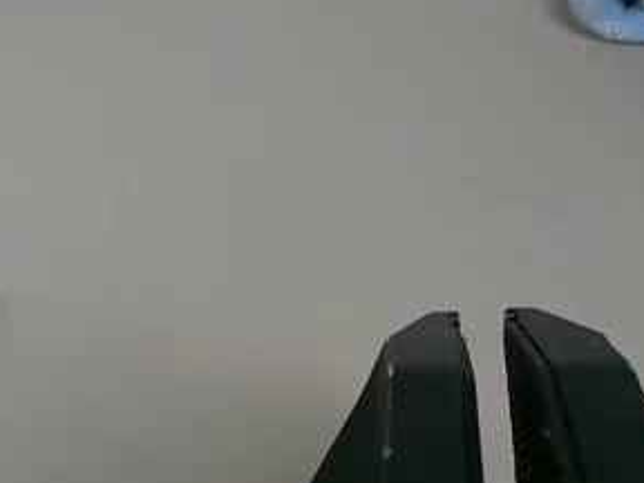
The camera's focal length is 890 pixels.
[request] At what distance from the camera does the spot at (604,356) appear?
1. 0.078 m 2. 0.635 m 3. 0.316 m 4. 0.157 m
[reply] 1.
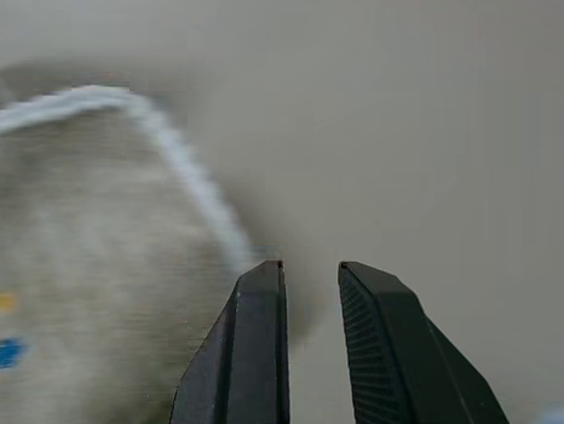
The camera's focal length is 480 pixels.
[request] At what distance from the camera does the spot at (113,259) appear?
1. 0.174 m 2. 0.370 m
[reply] 1.
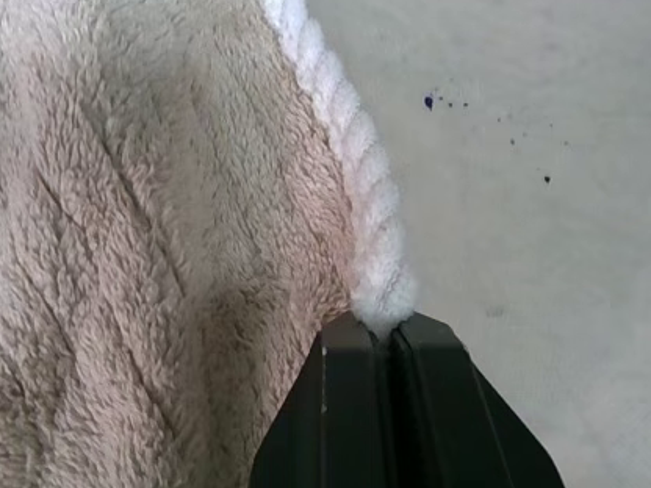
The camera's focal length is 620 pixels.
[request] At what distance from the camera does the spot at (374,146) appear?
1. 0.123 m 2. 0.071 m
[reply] 1.
